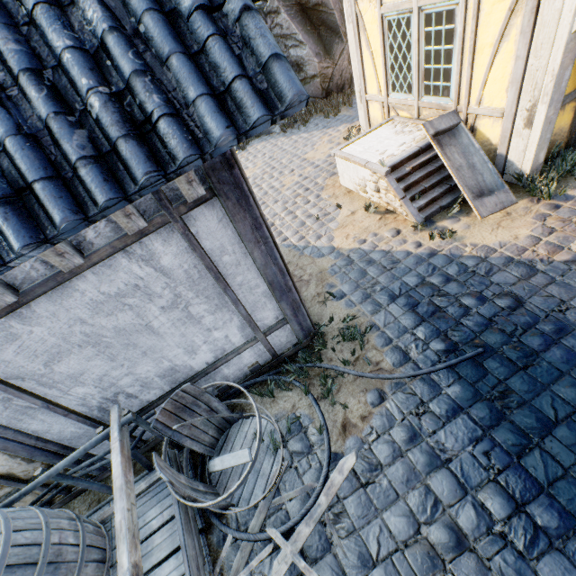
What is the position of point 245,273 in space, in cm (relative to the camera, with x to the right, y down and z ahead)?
(-43, -15, 289)

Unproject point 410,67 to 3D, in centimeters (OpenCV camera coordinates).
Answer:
(223, -400, 522)

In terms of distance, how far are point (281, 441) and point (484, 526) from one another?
6.08 feet

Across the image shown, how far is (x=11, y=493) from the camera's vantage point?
3.12 metres

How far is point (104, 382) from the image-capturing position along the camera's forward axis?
2887 mm

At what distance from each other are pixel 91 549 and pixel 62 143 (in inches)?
141

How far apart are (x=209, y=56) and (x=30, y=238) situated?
108 centimetres

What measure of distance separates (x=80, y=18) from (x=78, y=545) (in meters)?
3.95

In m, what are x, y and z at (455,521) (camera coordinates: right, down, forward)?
(1.39, 1.94, 2.39)

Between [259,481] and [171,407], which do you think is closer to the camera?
[171,407]

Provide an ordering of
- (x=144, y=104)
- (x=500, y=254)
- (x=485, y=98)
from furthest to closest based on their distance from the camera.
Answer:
(x=485, y=98)
(x=500, y=254)
(x=144, y=104)

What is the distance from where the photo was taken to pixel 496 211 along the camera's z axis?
14.5ft

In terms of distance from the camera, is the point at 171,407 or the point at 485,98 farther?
the point at 485,98

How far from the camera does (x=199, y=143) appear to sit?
1.29m

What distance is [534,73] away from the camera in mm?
3727

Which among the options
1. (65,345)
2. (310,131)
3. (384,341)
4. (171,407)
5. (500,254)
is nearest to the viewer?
(65,345)

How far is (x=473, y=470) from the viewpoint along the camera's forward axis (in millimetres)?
2562

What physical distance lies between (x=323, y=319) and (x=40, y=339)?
312 cm

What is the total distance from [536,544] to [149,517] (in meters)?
3.50

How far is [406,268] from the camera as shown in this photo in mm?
4297

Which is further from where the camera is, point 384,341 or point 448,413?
point 384,341

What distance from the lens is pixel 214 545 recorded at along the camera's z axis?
111 inches

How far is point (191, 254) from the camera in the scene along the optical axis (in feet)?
8.29
